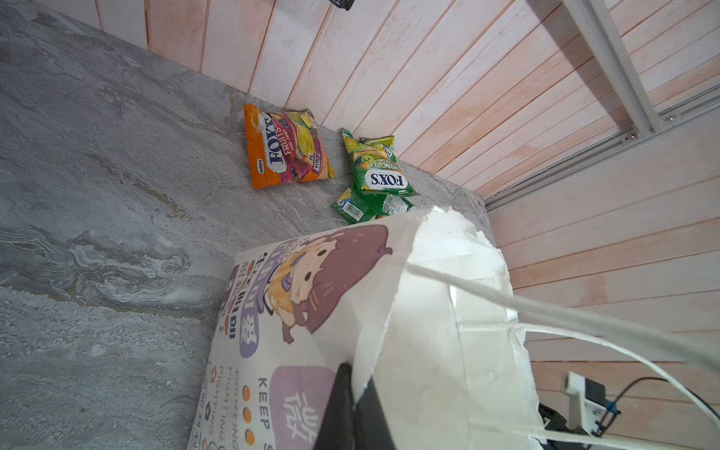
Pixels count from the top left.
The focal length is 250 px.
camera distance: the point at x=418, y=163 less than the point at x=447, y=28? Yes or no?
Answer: no
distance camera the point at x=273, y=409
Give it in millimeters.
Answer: 123
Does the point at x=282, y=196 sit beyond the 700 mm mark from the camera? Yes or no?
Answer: no
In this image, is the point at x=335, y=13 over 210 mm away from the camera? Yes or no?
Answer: yes
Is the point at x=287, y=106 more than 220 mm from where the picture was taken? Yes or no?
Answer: yes
